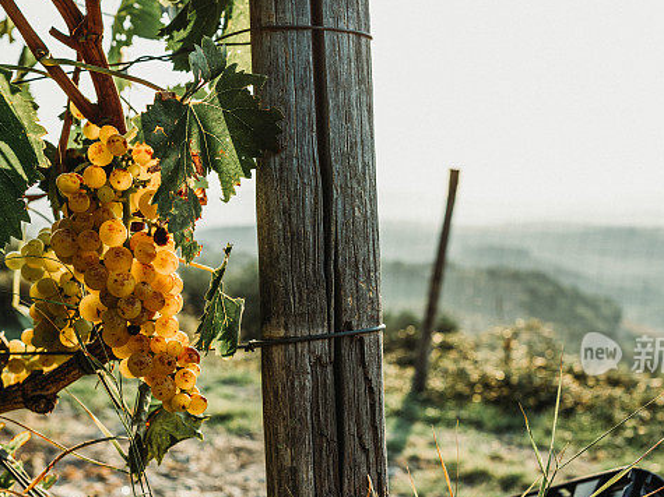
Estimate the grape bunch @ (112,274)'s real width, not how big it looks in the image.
112 mm

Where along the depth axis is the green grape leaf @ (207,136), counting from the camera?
739 mm

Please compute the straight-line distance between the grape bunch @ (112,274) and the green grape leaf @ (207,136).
121 mm

